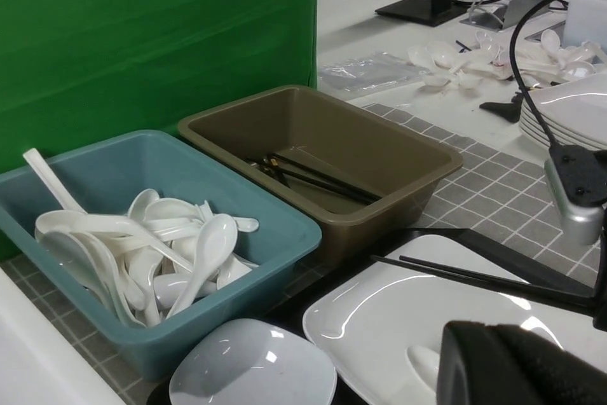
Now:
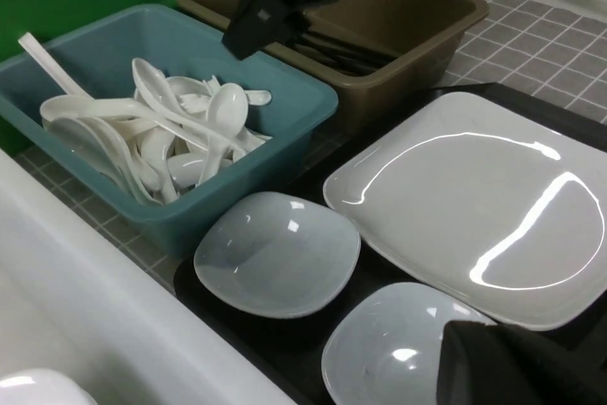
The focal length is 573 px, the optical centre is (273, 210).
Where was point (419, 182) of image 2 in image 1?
[396, 319]
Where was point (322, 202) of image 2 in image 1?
[301, 333]
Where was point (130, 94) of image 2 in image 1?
[124, 212]
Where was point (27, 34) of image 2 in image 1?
[32, 149]
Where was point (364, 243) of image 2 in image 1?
[340, 379]
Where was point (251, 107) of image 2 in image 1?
[240, 233]
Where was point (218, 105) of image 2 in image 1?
[209, 233]
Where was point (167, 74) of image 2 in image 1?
[161, 195]
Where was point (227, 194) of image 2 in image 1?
[209, 321]
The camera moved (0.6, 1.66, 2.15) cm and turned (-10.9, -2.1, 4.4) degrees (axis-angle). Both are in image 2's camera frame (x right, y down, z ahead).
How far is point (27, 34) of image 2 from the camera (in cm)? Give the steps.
In image 1: (32, 149)
Lens distortion: small
Without the rotation = (32, 149) rotated by (10.9, 2.1, -4.4) degrees = (40, 56)
Disparity in y = 56 - 34 = 22 px
Pixels from centre = 56 - 210 = -154 px
Depth = (focal length × move down - pixels from centre × move ahead) / disparity = (573 × 1.66 - (-154) × 2.15) / 22 = (951.18 - (-331.1)) / 22 = 1282.28 / 22 = 58.3 cm
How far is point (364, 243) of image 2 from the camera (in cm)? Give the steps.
In image 1: (340, 379)
Lens distortion: small
Without the rotation = (340, 379) rotated by (10.9, 2.1, -4.4) degrees = (367, 260)
Disparity in y = 260 - 243 = 17 px
Pixels from centre = 260 - 210 = 50 px
Depth = (focal length × move down - pixels from centre × move ahead) / disparity = (573 × 1.66 - 50 × 2.15) / 17 = (951.18 - 107.5) / 17 = 843.68 / 17 = 49.6 cm
